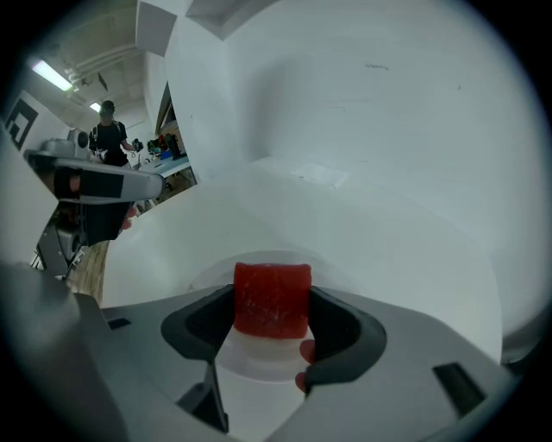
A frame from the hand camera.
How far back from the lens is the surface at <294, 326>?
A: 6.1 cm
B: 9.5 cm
B
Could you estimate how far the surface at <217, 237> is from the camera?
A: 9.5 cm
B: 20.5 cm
B
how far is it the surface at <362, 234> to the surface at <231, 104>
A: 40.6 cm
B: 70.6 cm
B
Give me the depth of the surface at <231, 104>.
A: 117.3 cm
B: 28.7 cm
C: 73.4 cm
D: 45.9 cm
D
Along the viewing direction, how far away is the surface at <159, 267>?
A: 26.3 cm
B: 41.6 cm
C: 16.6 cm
C
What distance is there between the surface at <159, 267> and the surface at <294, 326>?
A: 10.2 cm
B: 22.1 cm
B
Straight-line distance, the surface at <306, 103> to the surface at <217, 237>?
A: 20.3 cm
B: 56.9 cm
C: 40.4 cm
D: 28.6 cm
C
